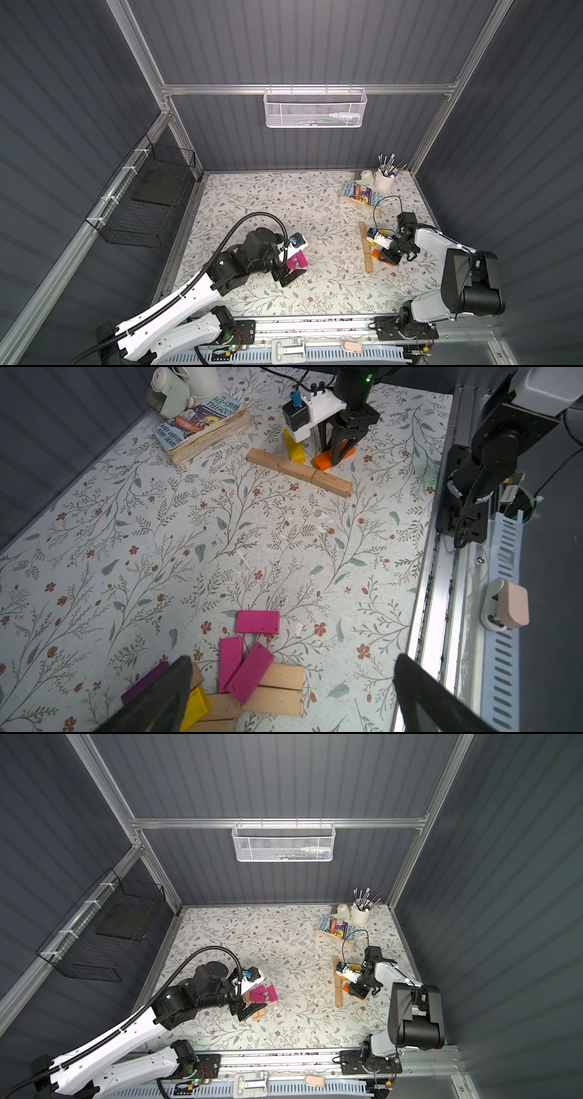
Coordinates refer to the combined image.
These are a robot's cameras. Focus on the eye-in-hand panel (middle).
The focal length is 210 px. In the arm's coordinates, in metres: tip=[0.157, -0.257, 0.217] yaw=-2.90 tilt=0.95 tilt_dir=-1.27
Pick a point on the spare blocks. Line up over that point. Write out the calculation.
Spare blocks: at (256, 621)
Going straight down, the gripper lands at: (303, 663)
Error right in the picture: about -0.064 m
Error up in the picture: about 0.049 m
Picture right, in the arm's axes = (cos(yaw), sin(yaw)) = (cos(-2.90), sin(-2.90)) = (-0.971, -0.239)
Picture up, in the arm's axes = (-sin(yaw), cos(yaw)) = (0.239, -0.971)
Move = error right * picture right + error up * picture up = -0.064 * (-0.971, -0.239) + 0.049 * (0.239, -0.971) = (0.074, -0.032) m
Target = tip + move = (0.157, -0.257) + (0.074, -0.032) = (0.231, -0.289) m
Distance to move = sqrt(0.074^2 + (-0.032)^2) = 0.081 m
Already lined up (within 0.02 m)? 0.081 >= 0.02, so no
